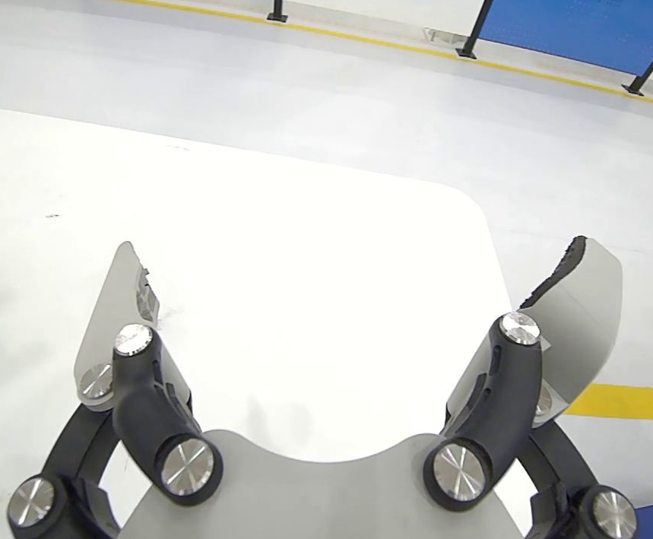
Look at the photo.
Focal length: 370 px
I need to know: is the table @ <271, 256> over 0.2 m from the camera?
yes
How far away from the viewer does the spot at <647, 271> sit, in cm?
~136.2 cm
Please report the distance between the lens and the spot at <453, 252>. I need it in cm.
~36.8 cm
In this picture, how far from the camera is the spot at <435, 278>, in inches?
~13.6 in
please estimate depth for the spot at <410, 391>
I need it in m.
~0.281 m
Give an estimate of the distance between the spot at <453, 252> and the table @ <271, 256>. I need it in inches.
~7.1 in
